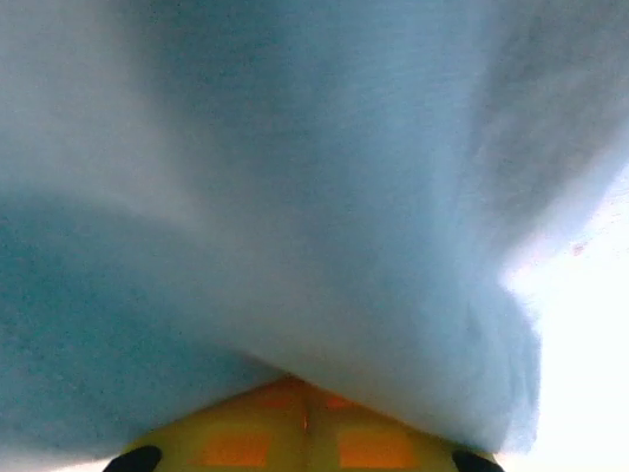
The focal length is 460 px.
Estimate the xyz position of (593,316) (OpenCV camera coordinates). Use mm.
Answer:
(82, 24, 136)

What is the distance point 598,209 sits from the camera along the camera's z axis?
0.346 feet

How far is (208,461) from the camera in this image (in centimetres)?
6.3

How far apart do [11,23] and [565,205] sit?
10.1 cm

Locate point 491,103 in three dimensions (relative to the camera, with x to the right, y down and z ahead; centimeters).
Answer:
(2.8, -2.1, 7.4)

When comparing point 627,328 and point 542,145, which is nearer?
point 542,145

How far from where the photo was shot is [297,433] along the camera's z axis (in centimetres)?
6.8

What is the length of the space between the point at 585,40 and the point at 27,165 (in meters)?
0.08

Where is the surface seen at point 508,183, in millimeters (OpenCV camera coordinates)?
(36, -10, 87)

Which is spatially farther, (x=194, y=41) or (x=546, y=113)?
(x=546, y=113)

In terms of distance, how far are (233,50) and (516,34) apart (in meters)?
0.04

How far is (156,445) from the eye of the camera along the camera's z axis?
6.4 cm

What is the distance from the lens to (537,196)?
9.3 centimetres

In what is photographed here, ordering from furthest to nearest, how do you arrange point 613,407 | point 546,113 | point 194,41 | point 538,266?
1. point 613,407
2. point 538,266
3. point 546,113
4. point 194,41

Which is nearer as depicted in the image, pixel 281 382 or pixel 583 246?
pixel 281 382

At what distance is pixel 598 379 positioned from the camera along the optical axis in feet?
0.55

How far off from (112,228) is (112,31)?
0.02 metres

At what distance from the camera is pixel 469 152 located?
0.254ft

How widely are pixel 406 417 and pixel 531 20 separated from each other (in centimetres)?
6.3

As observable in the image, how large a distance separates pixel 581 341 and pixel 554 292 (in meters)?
0.04

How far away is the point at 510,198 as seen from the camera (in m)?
0.09

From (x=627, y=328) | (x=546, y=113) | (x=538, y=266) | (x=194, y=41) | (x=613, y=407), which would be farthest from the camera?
(x=613, y=407)

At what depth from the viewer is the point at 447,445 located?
6.5 centimetres
